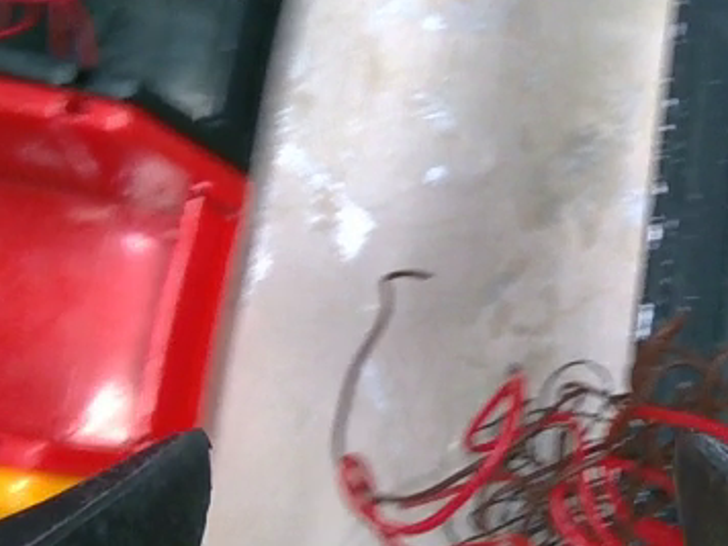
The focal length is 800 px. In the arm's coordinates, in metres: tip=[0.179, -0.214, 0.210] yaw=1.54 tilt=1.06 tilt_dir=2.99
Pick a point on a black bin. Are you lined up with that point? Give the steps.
Black bin: at (187, 17)
Where the gripper would land if lowered vertically: (354, 467)
Gap right in the image ≈ -0.081 m
Gap up in the image ≈ 0.194 m
Image right, in the arm's axes = (cos(yaw), sin(yaw)) = (cos(1.54), sin(1.54)) = (0.031, 1.000)
Image up, in the arm's axes = (-sin(yaw), cos(yaw)) = (-1.000, 0.031)
Move = gap right × image right + gap up × image up = -0.081 × (0.031, 1.000) + 0.194 × (-1.000, 0.031) = (-0.197, -0.075) m
Goal = tip + move = (0.179, -0.214) + (-0.197, -0.075) = (-0.018, -0.289) m
Length of the move = √((-0.197)² + (-0.075)²) = 0.211 m
Lined up (within 0.02 m)? 0.211 ≥ 0.02, so no
